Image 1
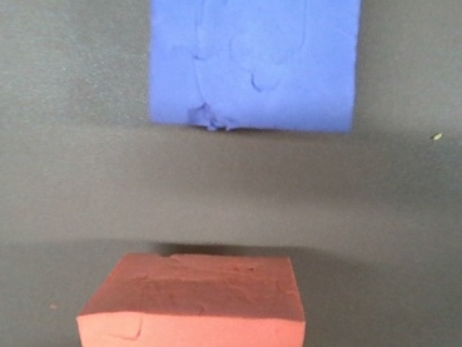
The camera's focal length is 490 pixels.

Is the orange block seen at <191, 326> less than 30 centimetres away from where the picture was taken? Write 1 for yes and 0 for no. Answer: 1
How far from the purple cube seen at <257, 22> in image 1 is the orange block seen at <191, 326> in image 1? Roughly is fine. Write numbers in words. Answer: nine centimetres
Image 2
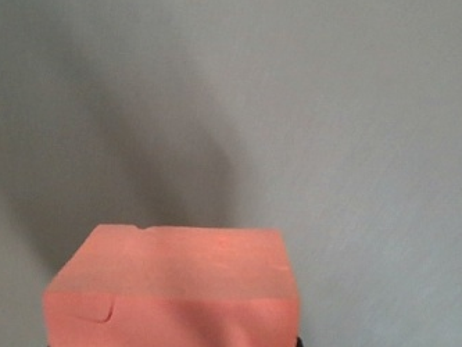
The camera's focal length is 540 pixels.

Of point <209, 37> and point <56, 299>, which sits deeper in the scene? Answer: point <209, 37>
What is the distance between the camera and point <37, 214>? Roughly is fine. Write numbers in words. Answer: twenty-one centimetres
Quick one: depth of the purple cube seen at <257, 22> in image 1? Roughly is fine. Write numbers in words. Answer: fifteen centimetres
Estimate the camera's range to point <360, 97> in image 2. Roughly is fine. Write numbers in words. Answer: twenty-one centimetres
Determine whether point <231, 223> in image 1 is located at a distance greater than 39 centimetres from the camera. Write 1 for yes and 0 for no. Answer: 0
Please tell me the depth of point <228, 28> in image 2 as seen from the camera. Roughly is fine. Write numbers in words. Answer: twenty centimetres
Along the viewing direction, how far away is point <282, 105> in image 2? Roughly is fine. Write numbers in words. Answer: twenty-one centimetres
